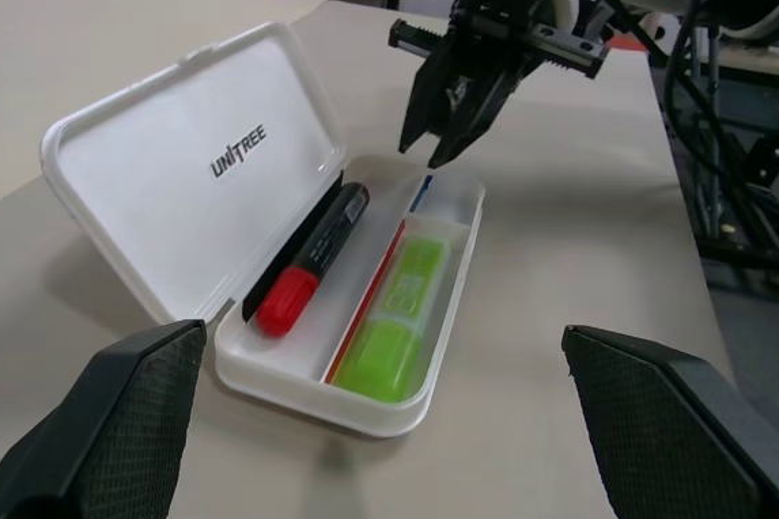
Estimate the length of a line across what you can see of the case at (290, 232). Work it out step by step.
Physical size ≈ 15.6 cm
Edge pixels: (119, 93), (442, 356)
Apparent size = √((442 - 119)² + (356 - 93)²) = 417 px
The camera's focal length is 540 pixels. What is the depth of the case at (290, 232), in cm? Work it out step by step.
Distance = focal length × physical size / apparent size = 540 × 15.6 / 417 = 20.2 cm
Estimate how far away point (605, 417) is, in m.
0.09
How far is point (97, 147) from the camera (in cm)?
18.3
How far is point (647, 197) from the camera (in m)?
0.35
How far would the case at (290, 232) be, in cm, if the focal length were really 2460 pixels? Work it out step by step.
Distance = focal length × physical size / apparent size = 2460 × 15.6 / 417 = 92.0 cm
